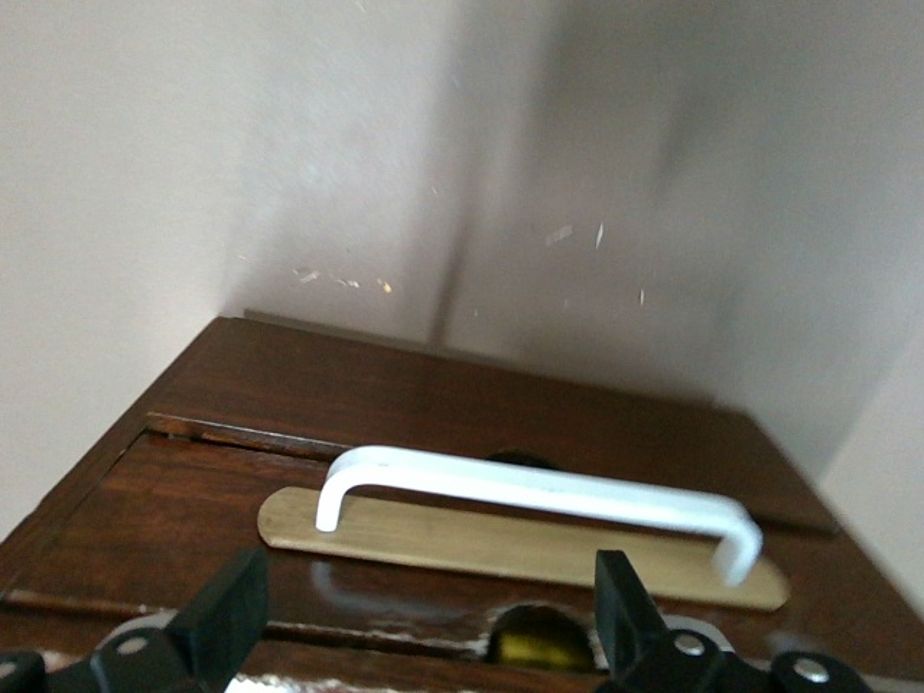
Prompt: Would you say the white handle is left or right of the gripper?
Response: left

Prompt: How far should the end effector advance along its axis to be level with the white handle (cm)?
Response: 2.1

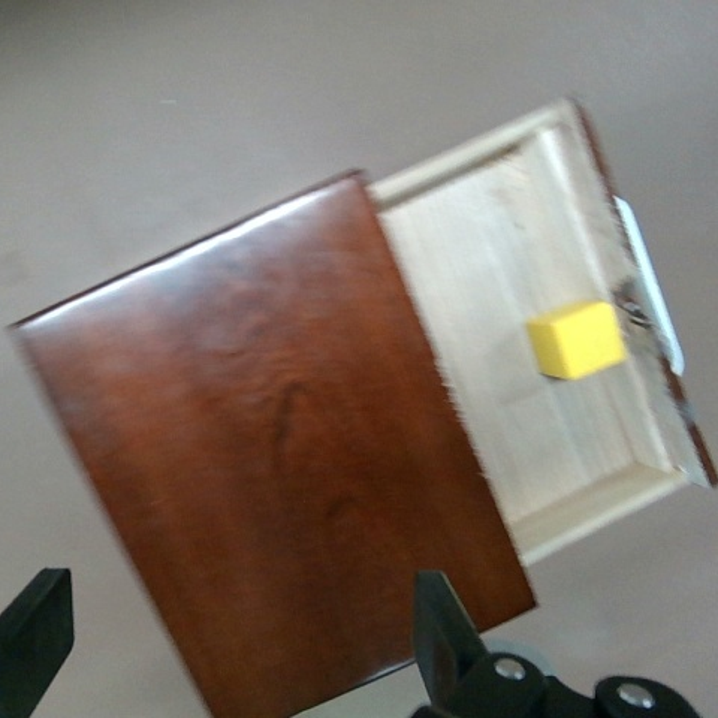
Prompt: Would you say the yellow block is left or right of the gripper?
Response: right

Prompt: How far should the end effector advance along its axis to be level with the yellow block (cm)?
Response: 29.8

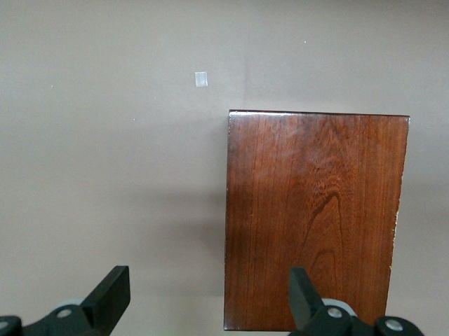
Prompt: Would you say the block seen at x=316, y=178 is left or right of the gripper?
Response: right

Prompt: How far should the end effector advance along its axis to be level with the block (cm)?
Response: 23.1

